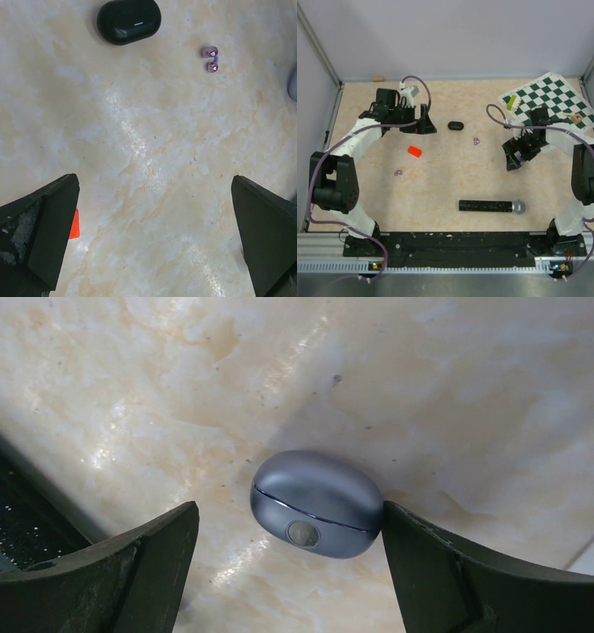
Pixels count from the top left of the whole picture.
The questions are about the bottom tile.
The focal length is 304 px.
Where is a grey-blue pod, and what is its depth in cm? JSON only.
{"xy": [317, 504], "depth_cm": 13.2}
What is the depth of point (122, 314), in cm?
15.0
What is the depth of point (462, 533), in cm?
14.6
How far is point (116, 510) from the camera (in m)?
0.213
